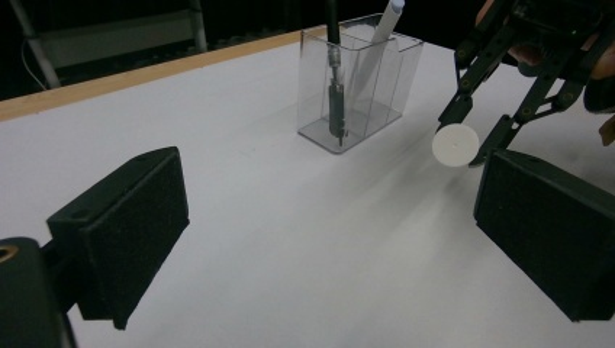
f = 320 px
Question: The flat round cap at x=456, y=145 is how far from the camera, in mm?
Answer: 201 millimetres

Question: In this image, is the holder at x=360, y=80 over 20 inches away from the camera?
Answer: no

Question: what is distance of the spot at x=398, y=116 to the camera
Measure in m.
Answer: 0.36 metres

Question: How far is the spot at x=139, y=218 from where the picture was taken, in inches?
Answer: 3 inches

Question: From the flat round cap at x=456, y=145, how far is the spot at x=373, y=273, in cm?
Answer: 10 centimetres

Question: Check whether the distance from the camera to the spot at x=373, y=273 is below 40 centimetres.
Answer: yes

